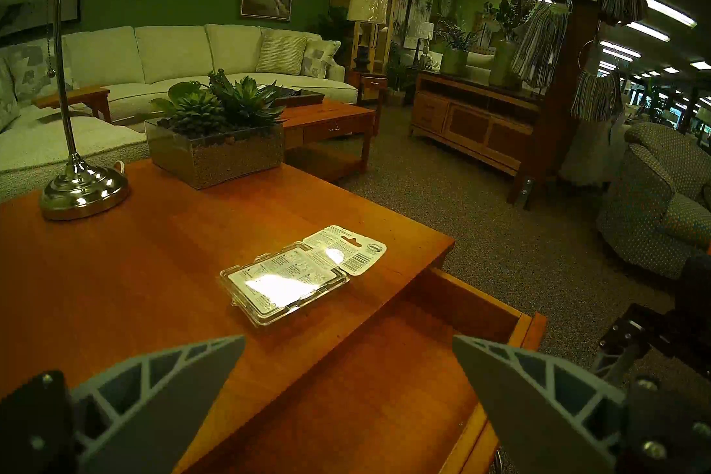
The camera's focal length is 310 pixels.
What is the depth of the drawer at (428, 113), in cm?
292.7
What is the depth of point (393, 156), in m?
2.717
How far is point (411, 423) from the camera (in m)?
0.343
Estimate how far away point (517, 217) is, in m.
2.042
